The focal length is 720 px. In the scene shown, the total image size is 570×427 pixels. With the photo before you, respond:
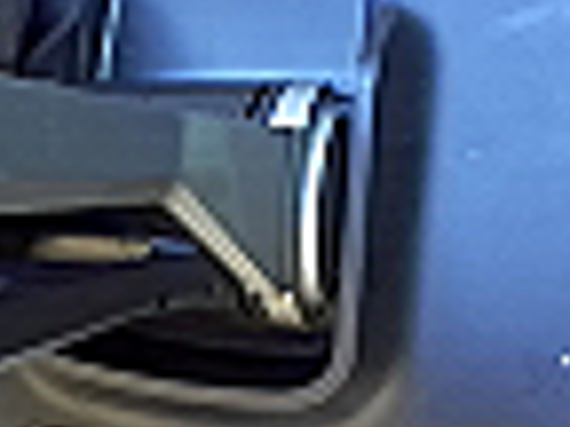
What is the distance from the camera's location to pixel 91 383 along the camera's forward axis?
37.0cm

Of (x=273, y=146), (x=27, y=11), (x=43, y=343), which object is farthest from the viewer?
(x=27, y=11)

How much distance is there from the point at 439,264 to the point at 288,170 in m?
0.08

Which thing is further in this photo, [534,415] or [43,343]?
[534,415]

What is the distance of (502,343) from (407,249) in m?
0.07

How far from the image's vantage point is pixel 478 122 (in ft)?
1.05

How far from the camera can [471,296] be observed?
0.31m

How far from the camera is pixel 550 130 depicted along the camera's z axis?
0.33 m

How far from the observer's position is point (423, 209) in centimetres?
32.0

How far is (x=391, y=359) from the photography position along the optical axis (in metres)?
0.32

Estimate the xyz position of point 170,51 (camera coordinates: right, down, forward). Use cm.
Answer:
(-7.5, -10.5, 46.8)

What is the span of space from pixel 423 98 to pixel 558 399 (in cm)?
15.9

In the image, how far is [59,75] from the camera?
1.482 ft

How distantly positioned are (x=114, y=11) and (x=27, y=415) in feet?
0.89

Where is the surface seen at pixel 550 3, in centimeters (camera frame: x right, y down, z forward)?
(11.3, -9.0, 32.1)

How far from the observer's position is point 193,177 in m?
0.24

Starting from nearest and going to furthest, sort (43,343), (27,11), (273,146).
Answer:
(43,343) → (273,146) → (27,11)

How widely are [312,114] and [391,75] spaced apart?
0.04 m

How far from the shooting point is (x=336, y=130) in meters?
0.31

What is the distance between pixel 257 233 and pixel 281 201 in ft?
0.12

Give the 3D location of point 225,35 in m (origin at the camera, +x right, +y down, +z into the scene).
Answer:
(-0.039, -0.114, 0.466)

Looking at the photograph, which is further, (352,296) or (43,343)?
(352,296)
